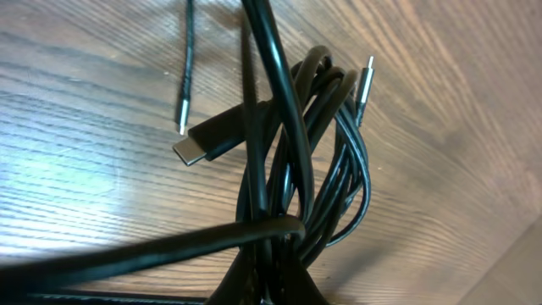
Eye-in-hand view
Depth of point (35, 58) from the viewer?
=> 15.8 cm
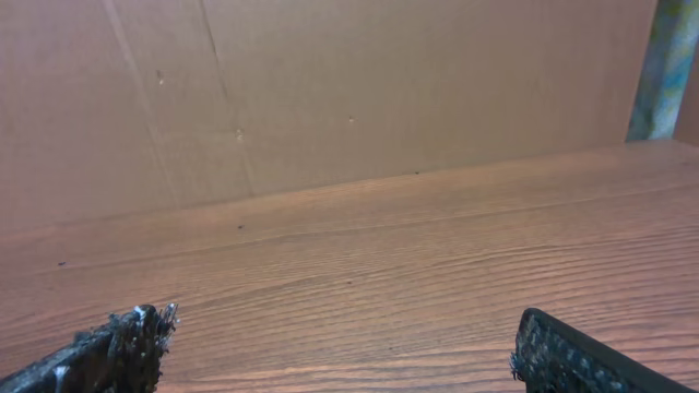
Depth of point (221, 189) from the viewer?
=> 64.3 cm
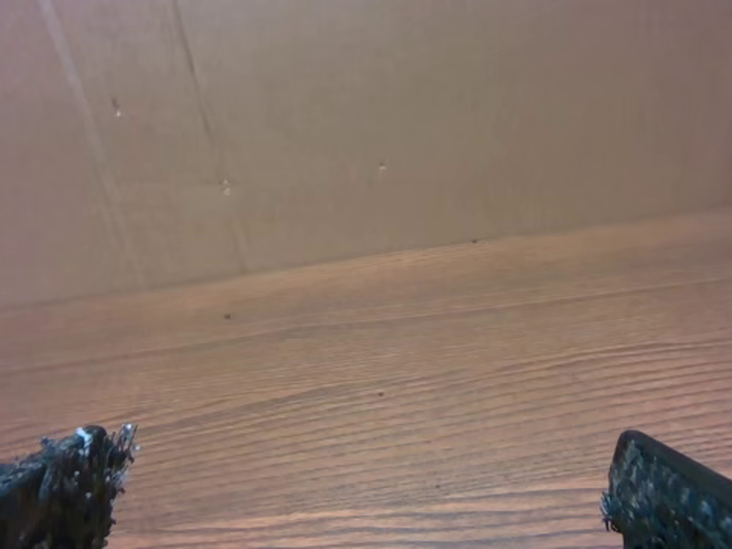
Depth of point (151, 26) from the viewer?
=> 53.0 cm
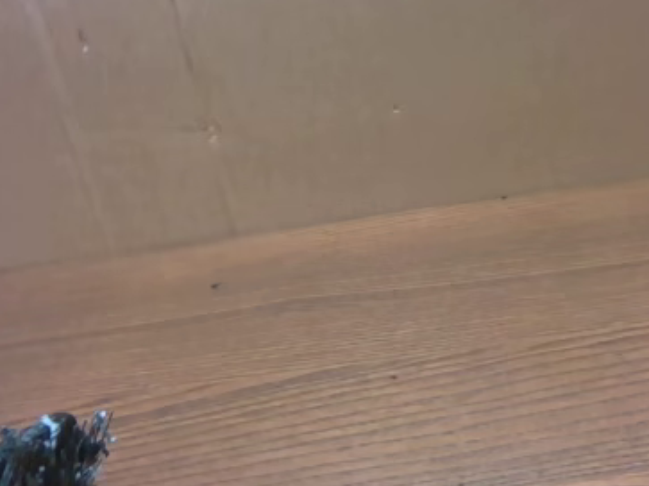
Depth of point (387, 311) from the viewer?
=> 46.3 cm
